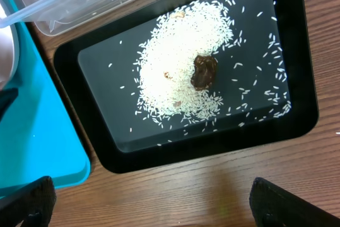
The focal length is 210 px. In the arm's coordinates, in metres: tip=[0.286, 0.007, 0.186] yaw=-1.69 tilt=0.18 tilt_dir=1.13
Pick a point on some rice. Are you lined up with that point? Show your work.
Rice: pixel (172, 70)
Where the gripper would land: (176, 87)
Error right in the image ≈ -0.007 m
Error up in the image ≈ 0.021 m
Image right, in the arm's axes = (cos(yaw), sin(yaw)) = (cos(-1.69), sin(-1.69)) = (-0.119, -0.993)
Image up, in the arm's axes = (-sin(yaw), cos(yaw)) = (0.993, -0.119)
Move = error right × image right + error up × image up = -0.007 × (-0.119, -0.993) + 0.021 × (0.993, -0.119) = (0.022, 0.004) m
Goal = tip + move = (0.286, 0.007) + (0.022, 0.004) = (0.308, 0.011) m
Length of the move = √(0.022² + 0.004²) = 0.022 m
Lined up (within 0.02 m)? 0.022 ≥ 0.02, so no
